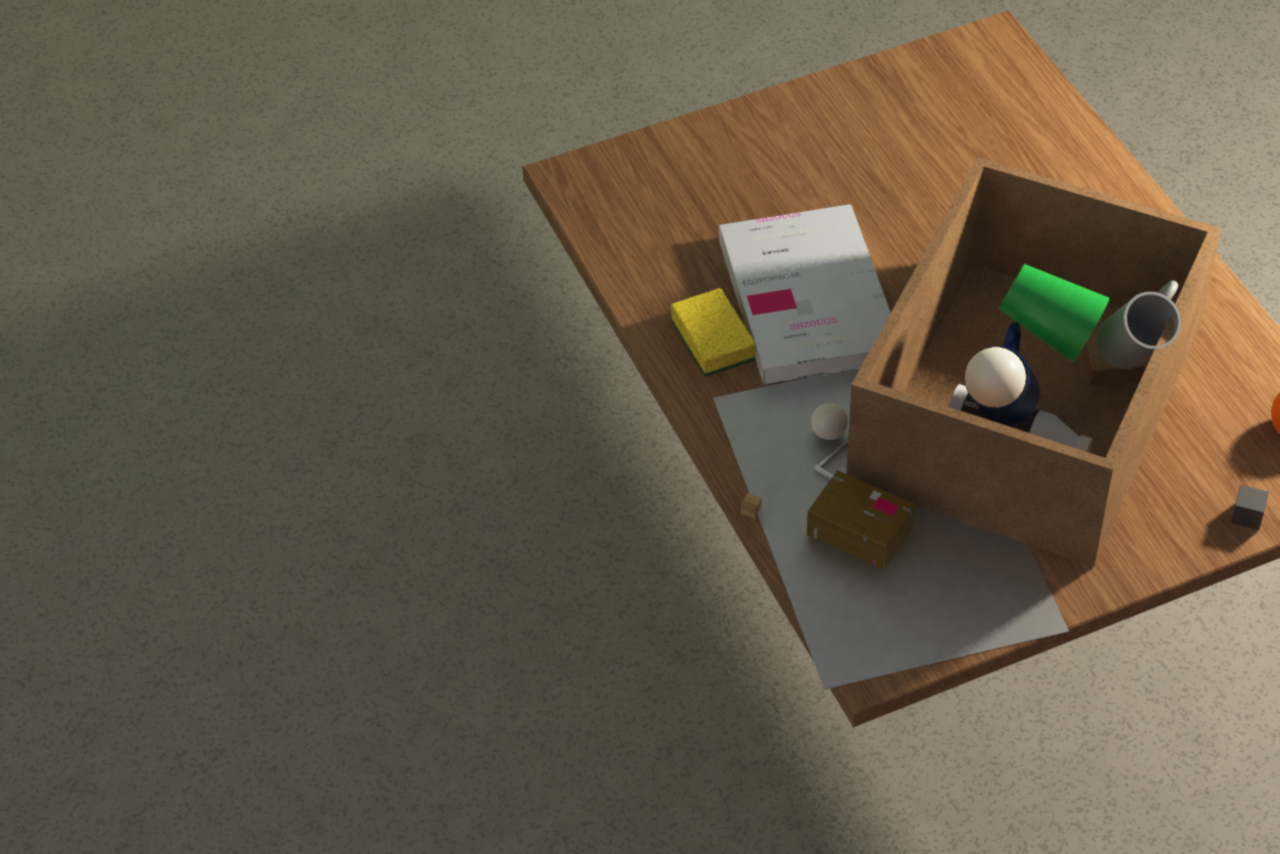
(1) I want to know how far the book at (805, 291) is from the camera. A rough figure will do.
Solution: roughly 3.0 m
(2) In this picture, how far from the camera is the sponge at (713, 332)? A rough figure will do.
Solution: roughly 2.9 m
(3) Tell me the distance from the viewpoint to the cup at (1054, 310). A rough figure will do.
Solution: roughly 2.7 m
